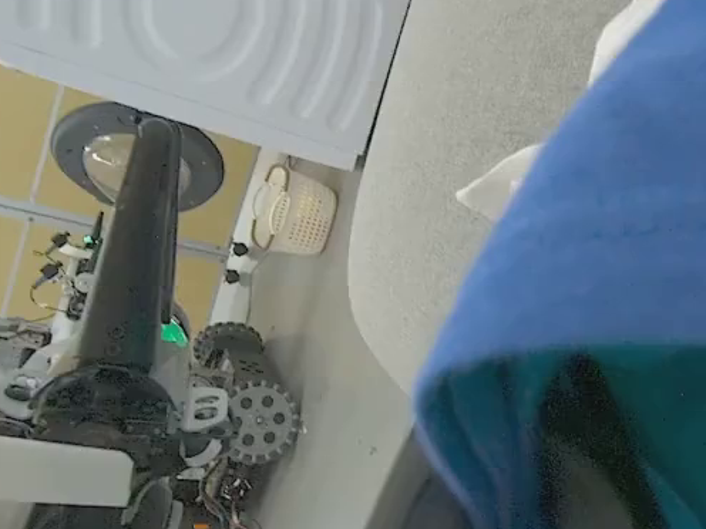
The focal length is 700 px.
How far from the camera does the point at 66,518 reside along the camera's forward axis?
28.7cm

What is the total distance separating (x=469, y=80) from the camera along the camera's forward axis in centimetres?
41.0

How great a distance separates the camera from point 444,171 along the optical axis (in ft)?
1.379

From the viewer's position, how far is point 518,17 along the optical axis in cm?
36.4

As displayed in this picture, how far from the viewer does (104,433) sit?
267mm

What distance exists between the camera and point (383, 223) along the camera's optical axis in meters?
0.512

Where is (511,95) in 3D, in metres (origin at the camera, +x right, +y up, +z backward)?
(0.079, 0.086, -0.351)

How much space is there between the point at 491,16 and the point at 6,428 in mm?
306

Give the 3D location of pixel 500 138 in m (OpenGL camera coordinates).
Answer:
(0.074, 0.064, -0.355)

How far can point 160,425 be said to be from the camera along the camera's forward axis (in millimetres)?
279

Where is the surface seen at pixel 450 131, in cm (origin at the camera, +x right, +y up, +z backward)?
(5.7, 8.0, -42.1)

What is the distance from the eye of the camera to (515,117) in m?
0.343

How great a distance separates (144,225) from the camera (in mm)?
279
